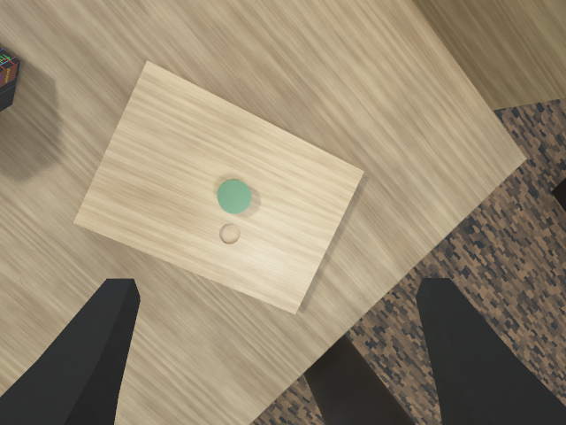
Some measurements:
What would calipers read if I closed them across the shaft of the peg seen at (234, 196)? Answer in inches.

1 inch

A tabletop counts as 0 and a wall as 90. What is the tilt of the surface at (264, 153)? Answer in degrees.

0°

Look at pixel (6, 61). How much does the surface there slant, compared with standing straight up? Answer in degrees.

39°

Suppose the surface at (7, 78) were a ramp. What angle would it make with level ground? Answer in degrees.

90°

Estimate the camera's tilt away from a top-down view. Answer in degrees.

12°

